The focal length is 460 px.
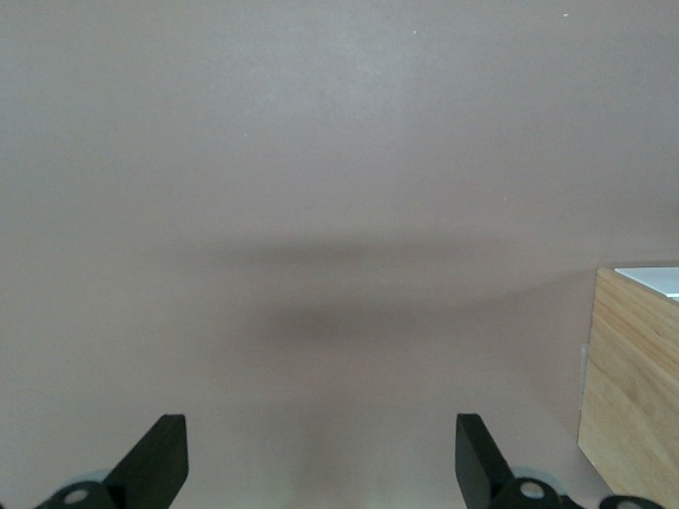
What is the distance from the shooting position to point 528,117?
527mm

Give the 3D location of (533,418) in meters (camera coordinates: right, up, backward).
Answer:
(0.268, -0.227, -0.622)

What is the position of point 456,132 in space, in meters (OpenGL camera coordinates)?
(0.138, 0.143, -0.531)

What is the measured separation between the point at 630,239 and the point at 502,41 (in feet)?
0.955

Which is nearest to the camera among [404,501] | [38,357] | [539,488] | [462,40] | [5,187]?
[539,488]

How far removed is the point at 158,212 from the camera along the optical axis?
55.8cm

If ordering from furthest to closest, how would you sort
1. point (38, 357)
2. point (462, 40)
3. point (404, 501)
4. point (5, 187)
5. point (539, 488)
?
1. point (404, 501)
2. point (38, 357)
3. point (5, 187)
4. point (462, 40)
5. point (539, 488)

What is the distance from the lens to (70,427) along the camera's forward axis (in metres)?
0.631

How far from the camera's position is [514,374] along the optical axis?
606 mm

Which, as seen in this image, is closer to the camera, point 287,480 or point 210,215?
point 210,215

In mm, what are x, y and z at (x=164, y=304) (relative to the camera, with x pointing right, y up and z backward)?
(-223, -64, -588)

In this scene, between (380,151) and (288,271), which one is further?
(288,271)

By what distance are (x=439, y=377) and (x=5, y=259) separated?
1.874 ft

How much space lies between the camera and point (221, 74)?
51.9cm

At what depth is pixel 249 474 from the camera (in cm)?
64.8

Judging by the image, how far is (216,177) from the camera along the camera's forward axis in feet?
1.795

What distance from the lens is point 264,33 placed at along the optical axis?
1.666ft

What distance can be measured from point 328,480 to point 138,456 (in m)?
0.592

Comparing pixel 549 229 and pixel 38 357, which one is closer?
pixel 549 229

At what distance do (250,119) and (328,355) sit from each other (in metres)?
0.311

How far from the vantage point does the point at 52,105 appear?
0.528m

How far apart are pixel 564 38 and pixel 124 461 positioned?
0.579m

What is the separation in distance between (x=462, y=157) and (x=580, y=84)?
15.8 centimetres
